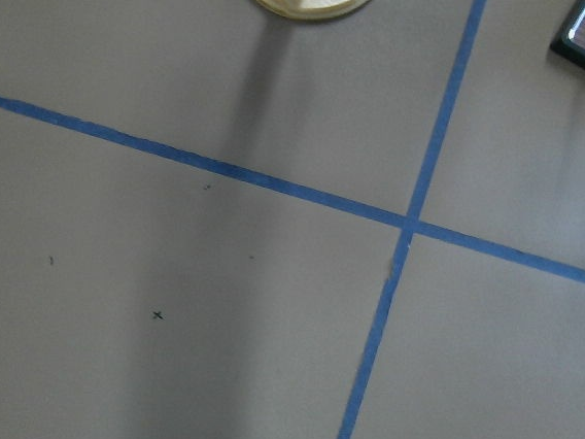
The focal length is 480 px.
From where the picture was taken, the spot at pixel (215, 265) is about 36.9 cm away.
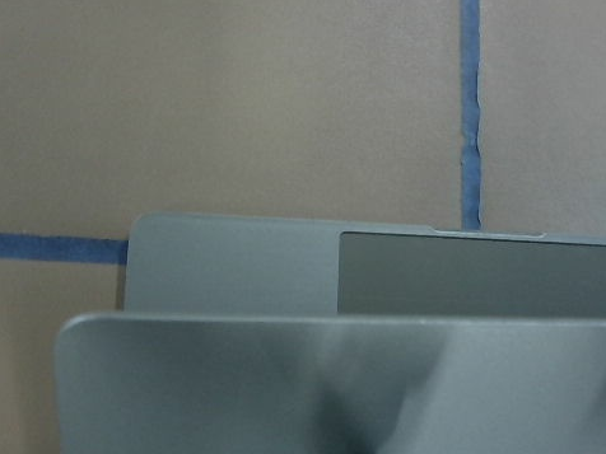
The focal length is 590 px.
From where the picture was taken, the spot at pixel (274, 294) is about 24.3 cm away.
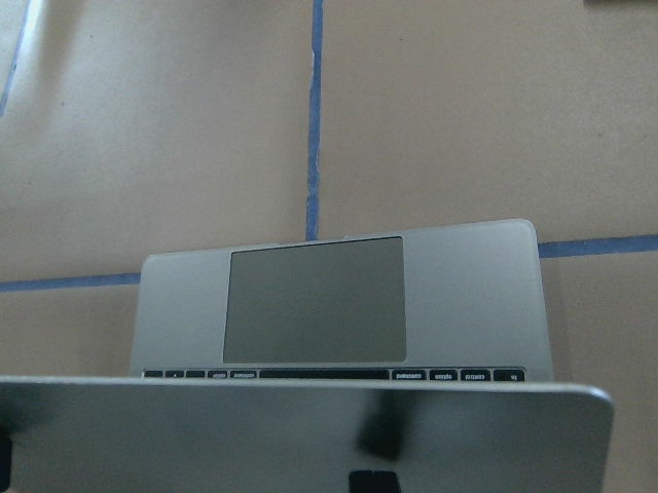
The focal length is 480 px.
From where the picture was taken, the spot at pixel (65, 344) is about 41.7 cm away.
